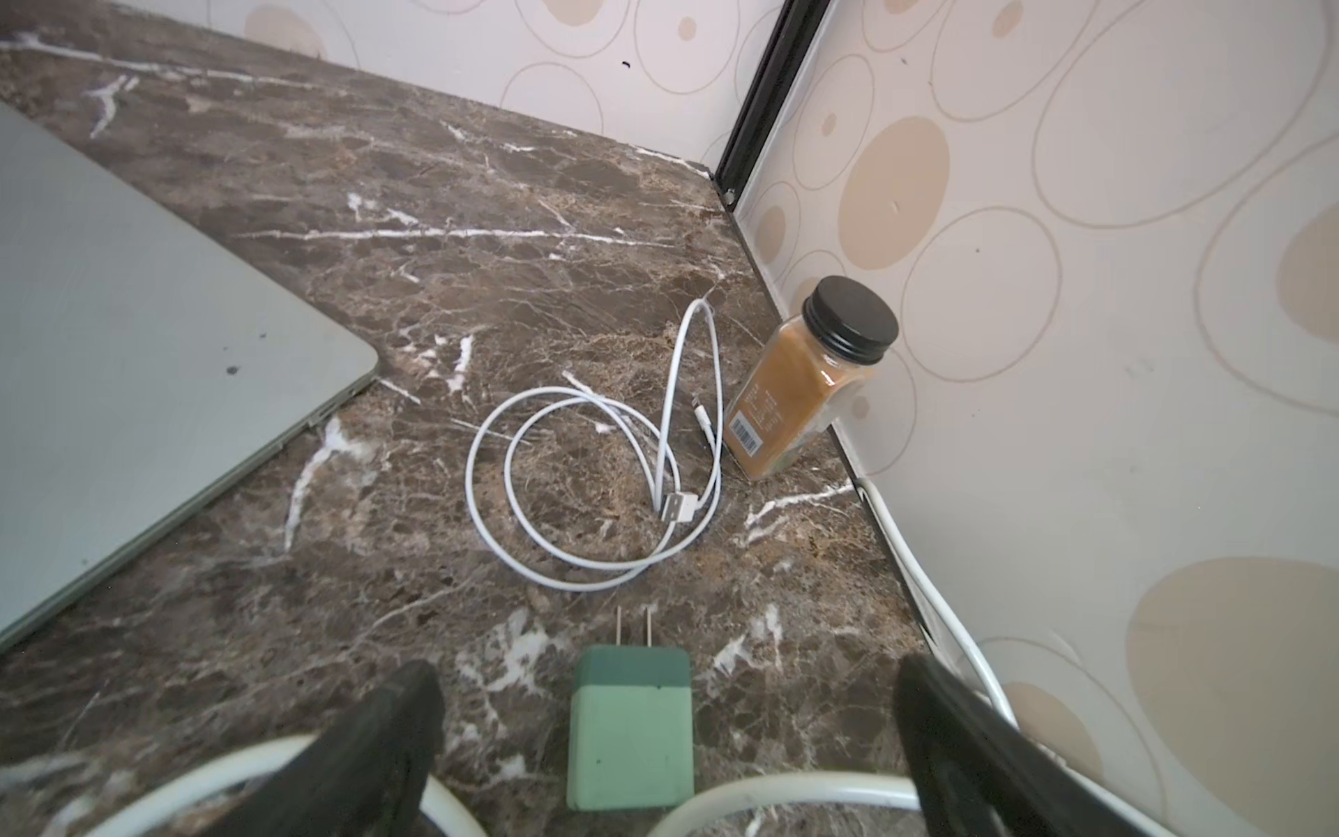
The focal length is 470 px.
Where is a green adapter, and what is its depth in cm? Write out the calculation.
Position in the image: (630, 741)
Opposite edges: (569, 728), (692, 728)
Size in pixels = 692 - 569 = 123 px
Physical size: about 4.3 cm
Distance = focal length * physical size / size in pixels = 470 * 4.3 / 123 = 16.4 cm
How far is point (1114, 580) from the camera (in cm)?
23.7
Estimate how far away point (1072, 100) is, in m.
0.262
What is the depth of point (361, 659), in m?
0.166
